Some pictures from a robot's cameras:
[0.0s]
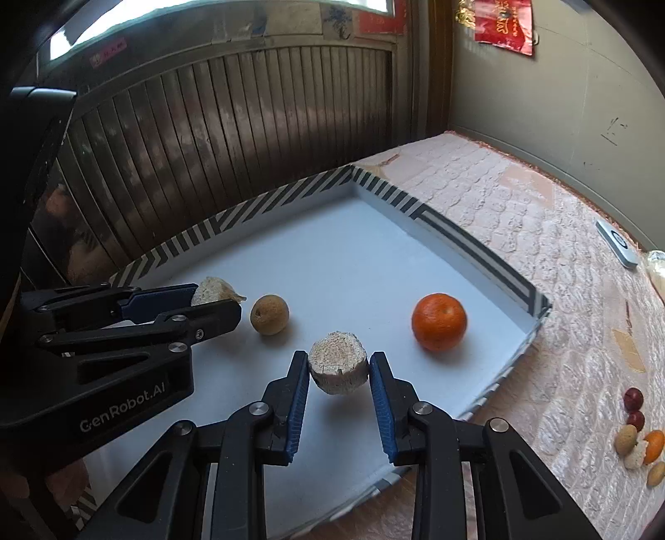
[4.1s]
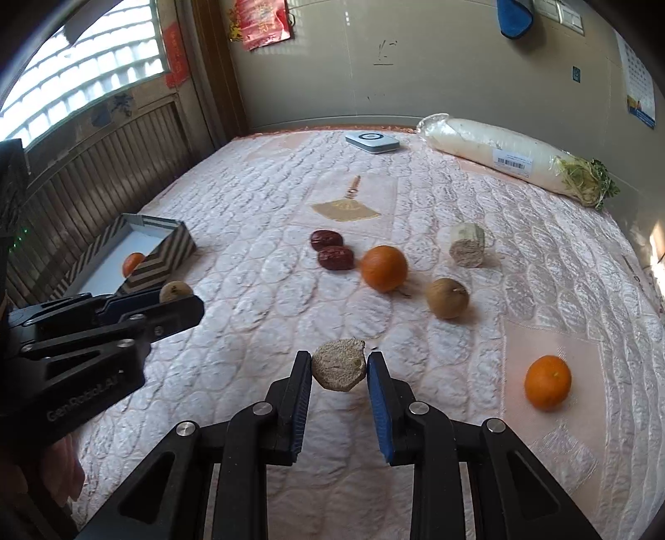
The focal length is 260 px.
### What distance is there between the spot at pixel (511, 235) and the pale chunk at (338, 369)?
About 22 cm

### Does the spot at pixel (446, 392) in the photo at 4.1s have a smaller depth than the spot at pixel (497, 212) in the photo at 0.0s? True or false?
True

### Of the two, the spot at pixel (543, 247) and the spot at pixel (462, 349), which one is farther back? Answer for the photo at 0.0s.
The spot at pixel (543, 247)

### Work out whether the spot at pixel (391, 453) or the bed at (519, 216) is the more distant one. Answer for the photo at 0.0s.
The bed at (519, 216)

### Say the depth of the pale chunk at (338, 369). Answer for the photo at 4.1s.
About 11 cm

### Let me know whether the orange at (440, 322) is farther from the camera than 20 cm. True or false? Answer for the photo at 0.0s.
False

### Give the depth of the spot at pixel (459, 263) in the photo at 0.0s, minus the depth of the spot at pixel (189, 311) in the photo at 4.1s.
5 cm

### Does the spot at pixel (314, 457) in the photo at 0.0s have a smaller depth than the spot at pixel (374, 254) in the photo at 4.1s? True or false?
True

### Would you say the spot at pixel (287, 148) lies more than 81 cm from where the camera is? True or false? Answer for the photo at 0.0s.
False

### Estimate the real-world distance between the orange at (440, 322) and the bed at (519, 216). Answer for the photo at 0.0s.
About 23 cm

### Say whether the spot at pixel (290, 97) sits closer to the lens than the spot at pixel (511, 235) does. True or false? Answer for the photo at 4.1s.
False

